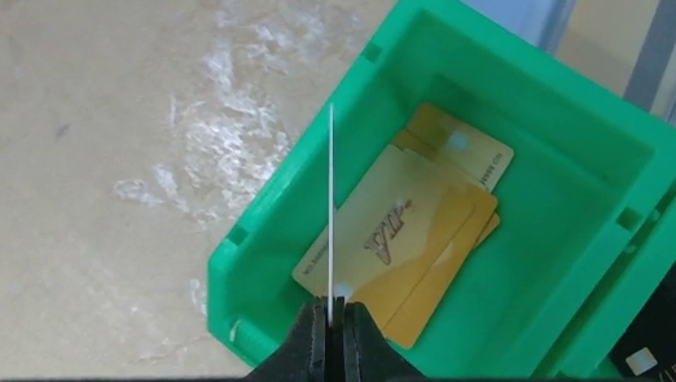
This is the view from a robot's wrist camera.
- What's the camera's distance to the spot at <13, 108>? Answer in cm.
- It's roughly 35.4 cm from the lens.
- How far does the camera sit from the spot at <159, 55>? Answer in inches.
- It's 13.2 in away.
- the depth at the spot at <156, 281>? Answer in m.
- It's about 0.318 m away.
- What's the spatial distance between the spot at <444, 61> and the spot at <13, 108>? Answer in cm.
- About 27.3 cm.
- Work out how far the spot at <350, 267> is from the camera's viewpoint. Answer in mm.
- Approximately 286 mm.
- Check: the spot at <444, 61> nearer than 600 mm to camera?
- yep
